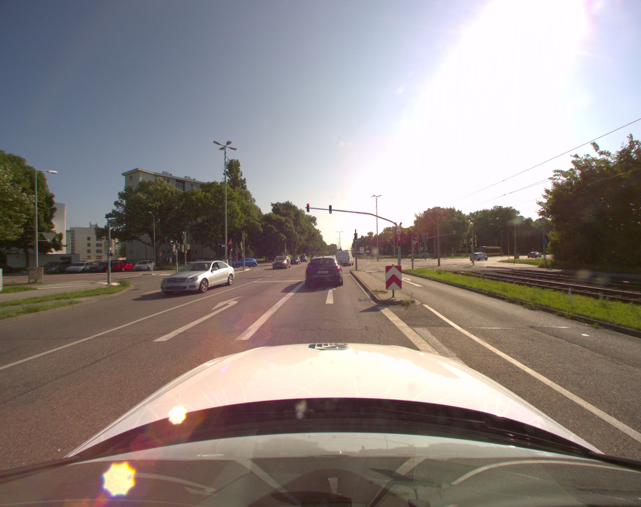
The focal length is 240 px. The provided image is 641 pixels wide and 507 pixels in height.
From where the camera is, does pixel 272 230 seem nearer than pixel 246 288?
No

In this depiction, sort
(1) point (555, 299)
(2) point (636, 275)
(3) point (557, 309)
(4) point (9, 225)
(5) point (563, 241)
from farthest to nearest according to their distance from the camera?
(5) point (563, 241), (4) point (9, 225), (2) point (636, 275), (1) point (555, 299), (3) point (557, 309)

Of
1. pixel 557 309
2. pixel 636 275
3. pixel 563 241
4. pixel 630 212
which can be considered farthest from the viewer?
pixel 563 241

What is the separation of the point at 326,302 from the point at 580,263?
27.7 m

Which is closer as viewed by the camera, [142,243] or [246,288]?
[246,288]

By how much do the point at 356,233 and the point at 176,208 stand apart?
157 ft

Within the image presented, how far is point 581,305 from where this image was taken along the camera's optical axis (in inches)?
255

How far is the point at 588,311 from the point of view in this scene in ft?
19.4

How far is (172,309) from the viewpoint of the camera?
718cm

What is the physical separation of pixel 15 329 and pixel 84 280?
862 inches

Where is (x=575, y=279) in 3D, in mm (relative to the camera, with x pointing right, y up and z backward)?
(14141, -1548, -13529)

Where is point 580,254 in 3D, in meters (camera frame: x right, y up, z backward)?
(24.38, -0.26, -22.94)

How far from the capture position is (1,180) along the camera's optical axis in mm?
17386

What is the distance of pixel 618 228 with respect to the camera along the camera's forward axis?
1964cm

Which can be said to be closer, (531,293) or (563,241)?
(531,293)

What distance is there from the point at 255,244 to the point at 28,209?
3676 cm

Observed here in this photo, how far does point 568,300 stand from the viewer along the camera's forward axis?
702cm

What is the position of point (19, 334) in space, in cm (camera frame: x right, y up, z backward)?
(-693, -183, -544)

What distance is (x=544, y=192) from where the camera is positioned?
26.2 m

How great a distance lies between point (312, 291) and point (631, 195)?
24099mm

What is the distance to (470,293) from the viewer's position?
9.23 m

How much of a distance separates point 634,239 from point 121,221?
7003 cm

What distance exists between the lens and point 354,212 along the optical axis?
81.2 ft
